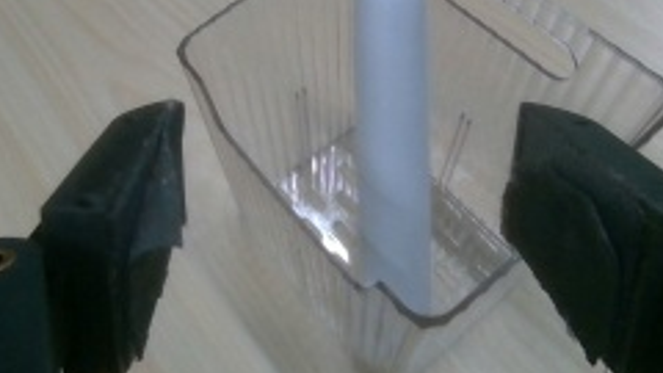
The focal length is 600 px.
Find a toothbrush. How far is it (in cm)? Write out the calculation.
Position in the image: (393, 103)
Endpoints: (354, 43), (426, 42)
Apparent size = sqrt((426 - 354)^2 + (43 - 42)^2) = 72 px
Actual size ≈ 2.3 cm
Depth = focal length * actual size / apparent size = 600 * 2.3 / 72 = 19.2 cm
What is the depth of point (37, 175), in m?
0.279
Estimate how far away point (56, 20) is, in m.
0.338
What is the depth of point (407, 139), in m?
0.191
